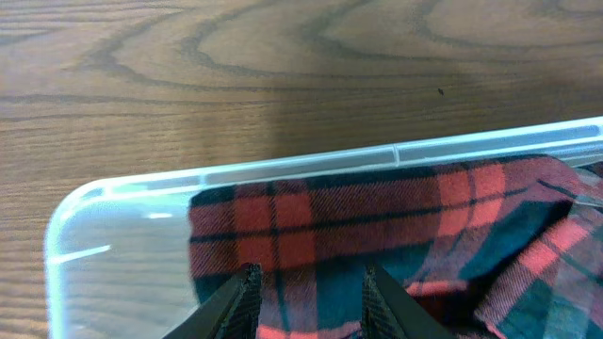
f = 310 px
**Question:** is the camera less than 50 cm away from pixel x=244, y=27
**Answer:** Yes.

**Question:** Pixel x=83, y=105 closer than 40 cm to the lens?
**Answer:** Yes.

**Question:** Work out how much farther pixel x=55, y=108 lies from the camera than pixel x=358, y=242 does.
**Answer:** About 15.8 cm further away.

**Question:** Please report the distance between the lens and pixel x=480, y=14.
**Answer:** Close to 25.8 cm.

**Question:** What depth would a depth sensor at the camera report for pixel x=491, y=307?
**Answer:** Roughly 14.3 cm.

**Question:** Checking: how far is pixel x=244, y=27 from pixel x=480, y=14?
**Answer:** Close to 20.5 cm.

